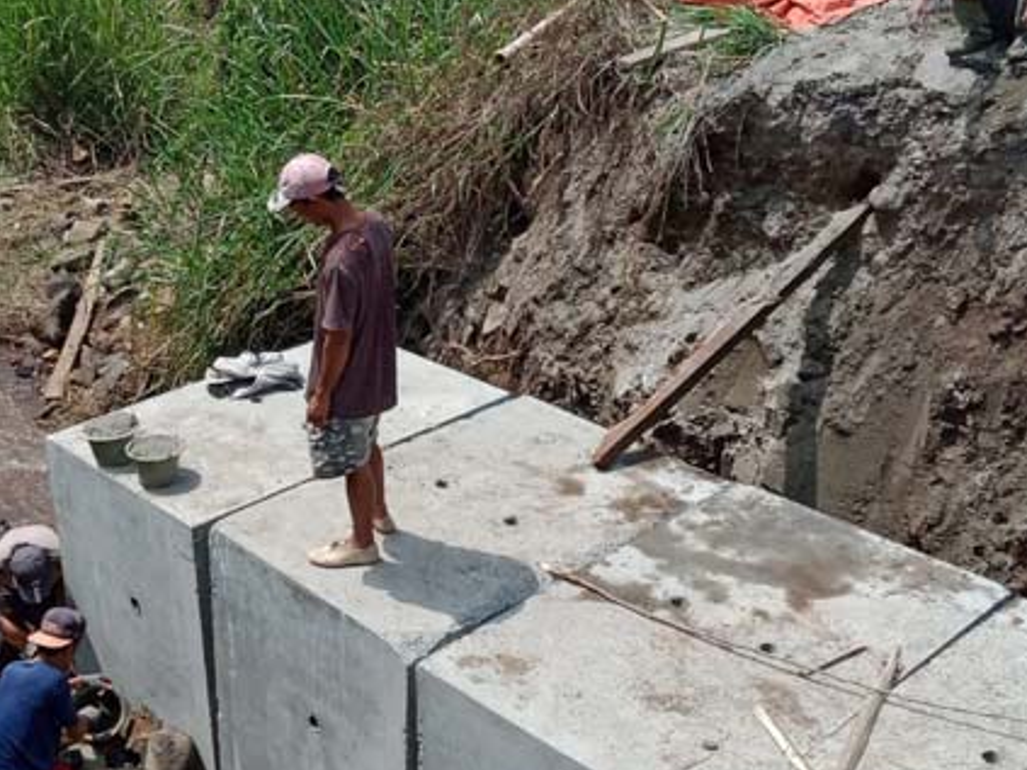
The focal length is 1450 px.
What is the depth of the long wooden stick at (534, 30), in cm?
659.0
